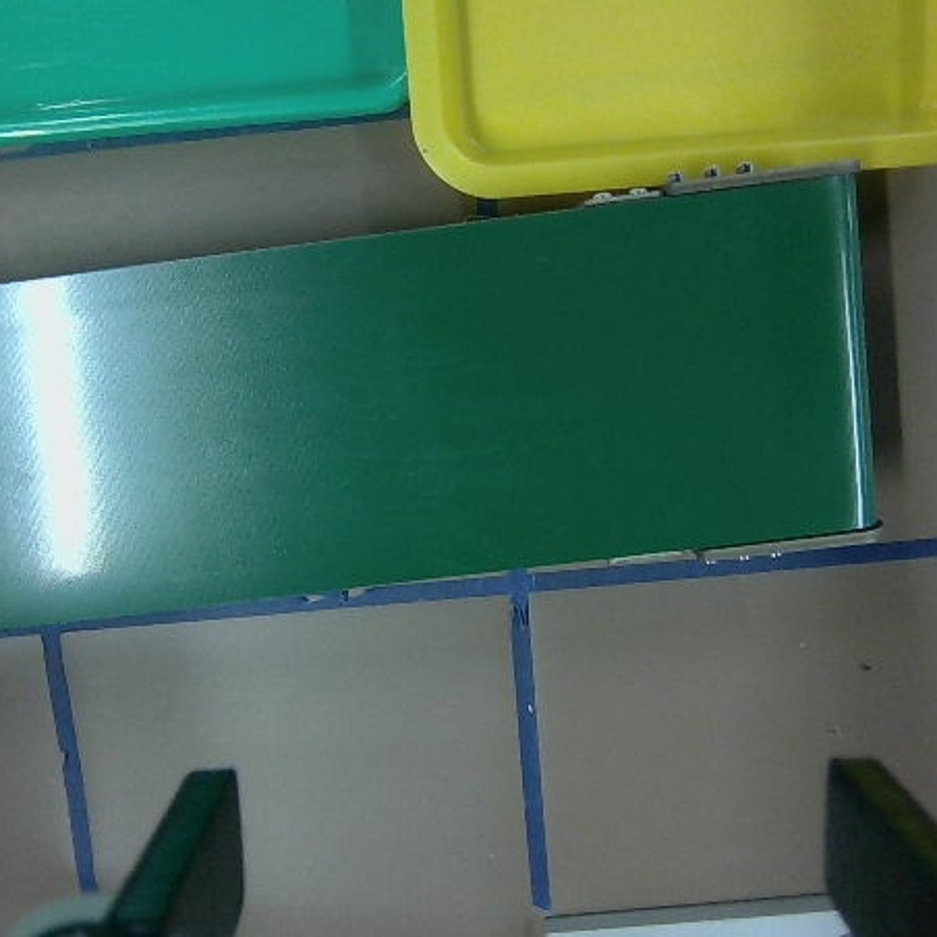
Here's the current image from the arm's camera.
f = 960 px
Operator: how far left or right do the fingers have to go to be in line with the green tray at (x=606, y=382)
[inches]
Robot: Right by 2.0 inches.
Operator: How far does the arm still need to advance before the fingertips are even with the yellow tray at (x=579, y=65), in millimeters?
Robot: Approximately 317 millimeters.
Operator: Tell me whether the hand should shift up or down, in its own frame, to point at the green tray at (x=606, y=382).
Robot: Up.
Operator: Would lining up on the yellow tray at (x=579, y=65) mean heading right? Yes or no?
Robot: Yes.
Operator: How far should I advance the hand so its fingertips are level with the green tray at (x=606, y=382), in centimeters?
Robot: Approximately 25.7 centimeters.
